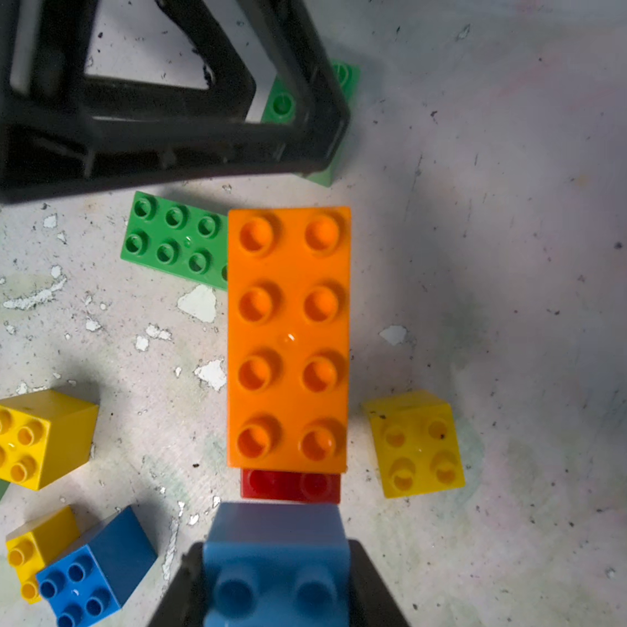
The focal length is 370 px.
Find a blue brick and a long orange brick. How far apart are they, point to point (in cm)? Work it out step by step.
Blue brick: pixel (276, 581), depth ~ 7.9 cm
Long orange brick: pixel (288, 339), depth ~ 9.4 cm
Difference in the image plane ~ 4.8 cm
Depth difference = 9.4 - 7.9 = 1.5 cm
Total distance = sqrt(difference in the image plane**2 + depth difference**2) = sqrt(4.8**2 + 1.5**2) = 5.0 cm
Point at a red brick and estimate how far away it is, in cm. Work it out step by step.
Position in the image: (290, 486)
Edge pixels: (240, 484), (340, 489)
Span in the image = sqrt((340 - 240)**2 + (489 - 484)**2) = 100 px
Physical span ~ 2.9 cm
Distance from the camera = focal length * physical span / span in the image = 370 * 2.9 / 100 = 10.7 cm
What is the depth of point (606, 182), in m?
0.175
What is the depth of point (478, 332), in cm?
18.3
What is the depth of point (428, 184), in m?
0.184
